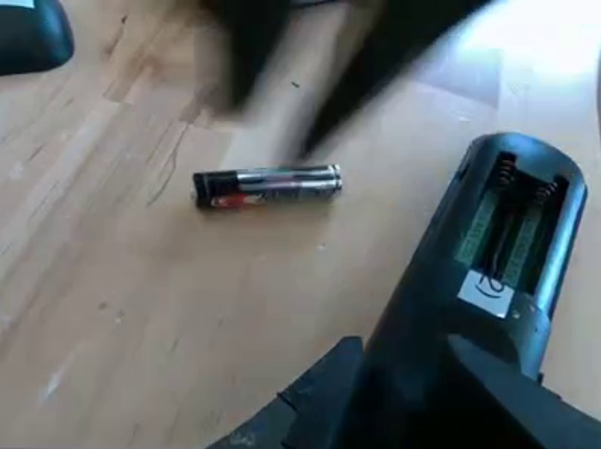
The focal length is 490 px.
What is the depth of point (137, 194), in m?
0.139
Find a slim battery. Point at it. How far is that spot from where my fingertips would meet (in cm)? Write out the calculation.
Where the fingertips would meet: at (388, 360), depth ≈ 11.0 cm
Slim battery: at (233, 188), depth ≈ 14.1 cm
Forward = object depth − fingertip depth = 14.1 − 11.0 = 3.1 cm
Right of the fingertips ≈ -4.2 cm
Down from the fingertips ≈ -4.4 cm
Total distance = √(forward² + right² + down²) = √(3.1² + (-4.2)² + (-4.4)²) = 6.8 cm
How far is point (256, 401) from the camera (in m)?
0.117
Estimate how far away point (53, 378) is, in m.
0.111
